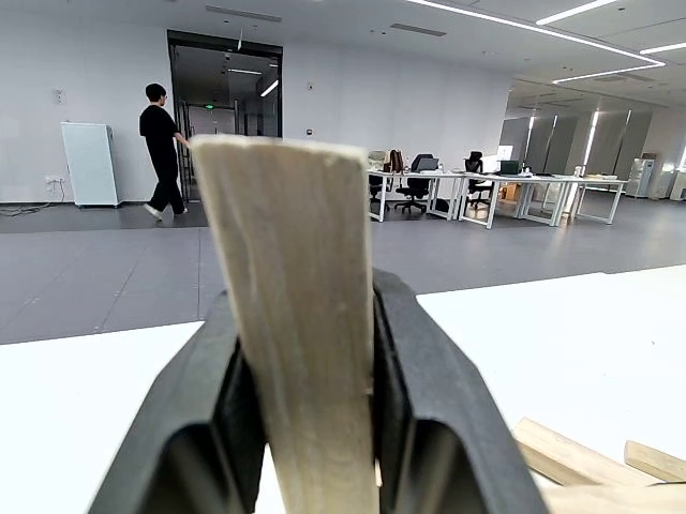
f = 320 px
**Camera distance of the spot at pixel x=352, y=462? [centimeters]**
7.2 cm.

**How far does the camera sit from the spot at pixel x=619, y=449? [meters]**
0.284 m.

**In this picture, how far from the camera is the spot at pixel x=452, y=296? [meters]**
0.599 m.

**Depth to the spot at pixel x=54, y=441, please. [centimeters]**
26.2 cm.

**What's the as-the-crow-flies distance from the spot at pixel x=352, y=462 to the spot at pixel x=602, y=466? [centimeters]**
27.8 cm.

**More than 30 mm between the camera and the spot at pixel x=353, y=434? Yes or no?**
Yes.

